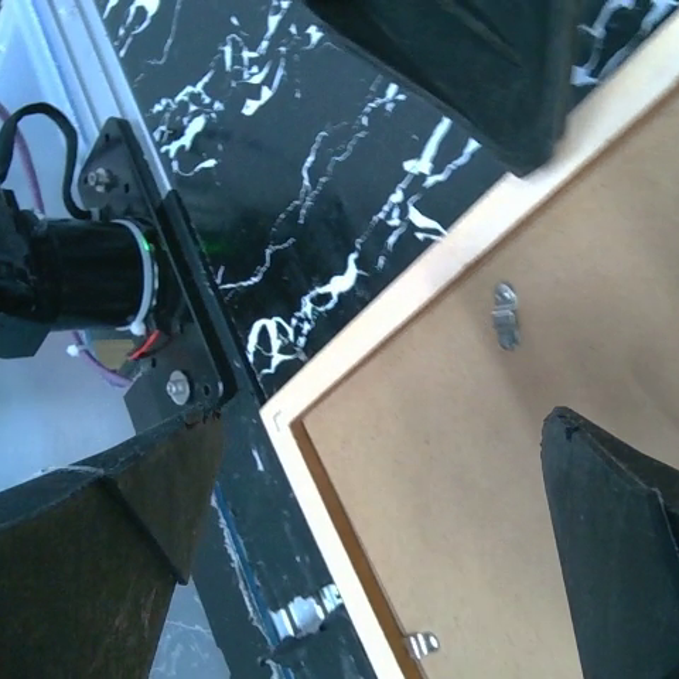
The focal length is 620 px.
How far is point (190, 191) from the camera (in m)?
0.339
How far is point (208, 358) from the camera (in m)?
0.334
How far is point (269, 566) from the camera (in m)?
0.326
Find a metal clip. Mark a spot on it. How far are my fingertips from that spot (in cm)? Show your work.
Where the fingertips would meet: pixel (375, 418), depth ≈ 14.9 cm
Metal clip: pixel (505, 318), depth ≈ 20.8 cm
Forward = object depth − fingertip depth = 20.8 − 14.9 = 5.9 cm
Right of the fingertips ≈ 4.1 cm
Down from the fingertips ≈ -2.7 cm
Distance = √(forward² + right² + down²) = √(5.9² + 4.1² + (-2.7)²) = 7.7 cm
